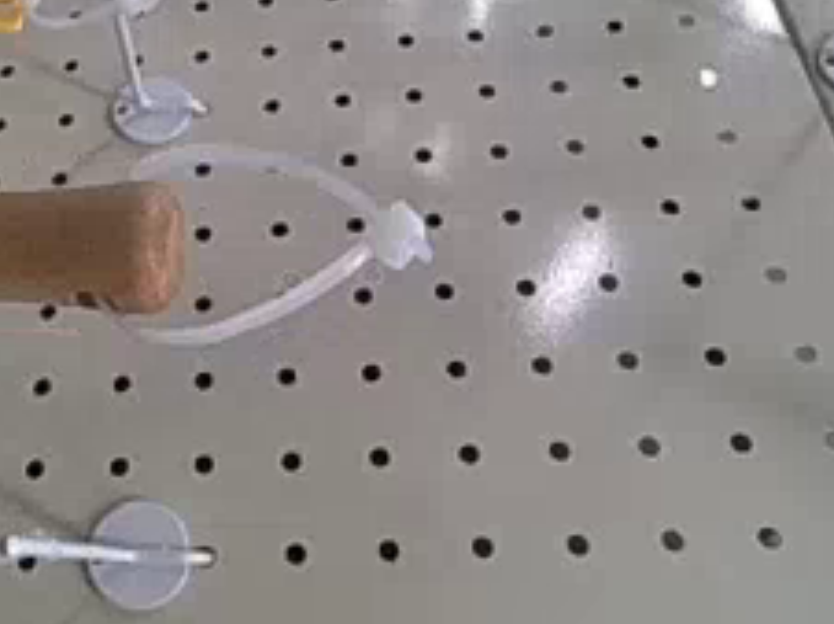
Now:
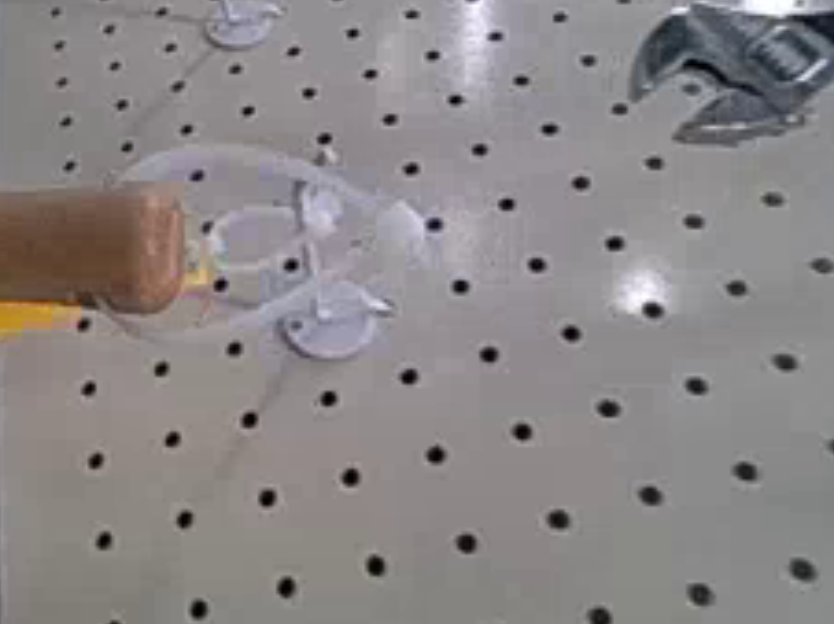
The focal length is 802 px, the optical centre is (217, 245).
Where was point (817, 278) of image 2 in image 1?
[565, 156]
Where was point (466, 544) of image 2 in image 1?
[202, 305]
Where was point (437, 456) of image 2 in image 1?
[204, 236]
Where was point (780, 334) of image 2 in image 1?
[516, 193]
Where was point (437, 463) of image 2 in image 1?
[202, 242]
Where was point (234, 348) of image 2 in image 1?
[66, 122]
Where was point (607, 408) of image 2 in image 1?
[354, 224]
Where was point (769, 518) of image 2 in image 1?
[446, 328]
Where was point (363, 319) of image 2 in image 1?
[179, 116]
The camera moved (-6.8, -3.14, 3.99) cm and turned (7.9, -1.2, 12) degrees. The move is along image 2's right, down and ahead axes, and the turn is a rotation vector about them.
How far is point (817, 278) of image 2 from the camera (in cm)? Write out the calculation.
Same point in image 1: (565, 156)
Lens distortion: small
Without the rotation = (565, 156) rotated by (-7.9, 1.2, -12) degrees = (566, 194)
Shift in x = 566 - 817 = -251 px
Pixels from centre = 566 - 217 = 349 px
Depth = (focal length * move right - pixels from centre * move ahead) / shift = (802 * (-6.8) - 349 * 3.99) / (-251) = (-5453.6 - 1392.51) / (-251) = -6846.11 / (-251) = 27.3 cm
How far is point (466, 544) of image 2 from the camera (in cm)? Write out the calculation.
Same point in image 1: (202, 305)
Lens distortion: small
Without the rotation = (202, 305) rotated by (-7.9, 1.2, -12) degrees = (243, 417)
Shift in x = 243 - 466 = -223 px
Pixels from centre = 243 - 217 = 26 px
Depth = (focal length * move right - pixels from centre * move ahead) / shift = (802 * (-6.8) - 26 * 3.99) / (-223) = (-5453.6 - 103.74) / (-223) = -5557.34 / (-223) = 24.9 cm
